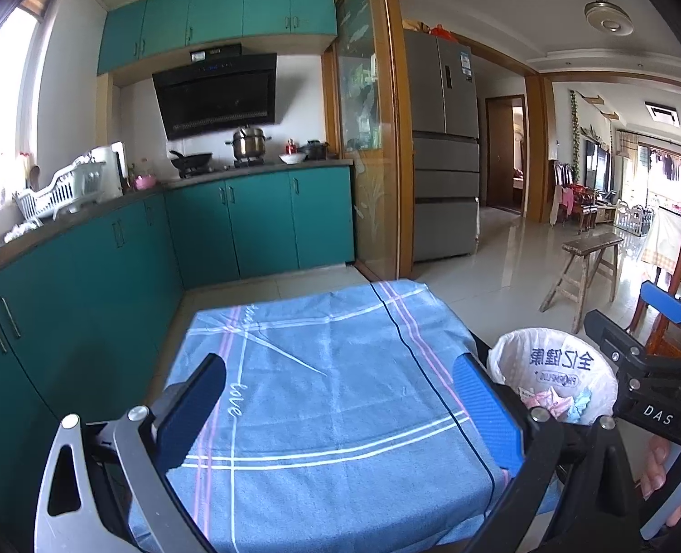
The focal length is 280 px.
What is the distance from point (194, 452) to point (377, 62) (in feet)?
5.64

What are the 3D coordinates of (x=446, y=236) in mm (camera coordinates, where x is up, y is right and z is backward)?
(314, 835, -2072)

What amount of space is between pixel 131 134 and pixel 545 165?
16.508ft

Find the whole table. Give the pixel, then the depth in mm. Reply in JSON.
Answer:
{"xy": [334, 379], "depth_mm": 408}

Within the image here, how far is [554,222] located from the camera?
320.5cm

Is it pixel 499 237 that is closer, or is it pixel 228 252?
pixel 228 252

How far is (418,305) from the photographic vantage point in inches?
21.50

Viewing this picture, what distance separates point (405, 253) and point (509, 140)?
13.845 feet

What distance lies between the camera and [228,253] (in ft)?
5.85

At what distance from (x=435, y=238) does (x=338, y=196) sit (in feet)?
2.62

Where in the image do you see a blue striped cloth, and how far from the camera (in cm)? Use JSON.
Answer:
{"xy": [331, 408], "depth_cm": 35.3}

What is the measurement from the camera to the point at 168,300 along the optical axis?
1.40m

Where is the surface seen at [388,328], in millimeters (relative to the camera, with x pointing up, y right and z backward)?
(-97, 90, -512)

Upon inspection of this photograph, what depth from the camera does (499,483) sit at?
21.1cm

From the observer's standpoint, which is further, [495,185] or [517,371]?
[495,185]

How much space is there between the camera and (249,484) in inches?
9.43

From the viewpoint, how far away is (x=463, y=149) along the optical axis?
1832 mm

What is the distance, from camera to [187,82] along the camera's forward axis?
4.537ft

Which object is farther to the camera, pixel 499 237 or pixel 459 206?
pixel 499 237
